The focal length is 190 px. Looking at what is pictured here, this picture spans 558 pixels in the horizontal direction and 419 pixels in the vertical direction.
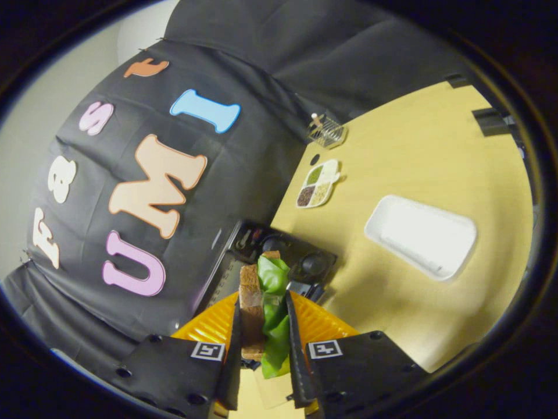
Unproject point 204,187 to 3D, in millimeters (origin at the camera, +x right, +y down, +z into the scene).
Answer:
(-268, -93, 653)

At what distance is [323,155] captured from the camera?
633mm

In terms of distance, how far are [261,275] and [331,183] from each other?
0.40 m

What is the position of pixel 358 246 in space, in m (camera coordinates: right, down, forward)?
(0.140, 0.072, 0.305)

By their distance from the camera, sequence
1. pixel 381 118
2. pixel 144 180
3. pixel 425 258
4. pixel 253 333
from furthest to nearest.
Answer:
1. pixel 144 180
2. pixel 381 118
3. pixel 425 258
4. pixel 253 333

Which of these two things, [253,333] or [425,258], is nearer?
[253,333]

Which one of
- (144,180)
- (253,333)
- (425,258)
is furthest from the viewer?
(144,180)

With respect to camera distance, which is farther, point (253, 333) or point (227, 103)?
point (227, 103)

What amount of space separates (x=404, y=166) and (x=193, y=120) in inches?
28.82

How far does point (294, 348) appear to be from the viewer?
2.41 inches

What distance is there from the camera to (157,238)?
597mm

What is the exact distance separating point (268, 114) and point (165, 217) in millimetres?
634

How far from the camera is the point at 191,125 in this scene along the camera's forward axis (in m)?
0.63

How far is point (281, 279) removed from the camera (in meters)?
0.12

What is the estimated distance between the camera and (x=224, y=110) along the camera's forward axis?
66.2 cm

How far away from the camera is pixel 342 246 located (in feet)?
1.14

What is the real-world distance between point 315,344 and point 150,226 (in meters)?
0.71

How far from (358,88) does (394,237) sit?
81.2 cm

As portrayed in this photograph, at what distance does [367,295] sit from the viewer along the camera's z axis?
0.744 ft

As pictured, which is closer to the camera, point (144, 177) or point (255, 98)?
point (144, 177)

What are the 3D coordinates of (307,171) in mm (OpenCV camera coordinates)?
(107, -158, 684)

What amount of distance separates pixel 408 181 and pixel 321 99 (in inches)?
31.52

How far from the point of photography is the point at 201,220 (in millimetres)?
652
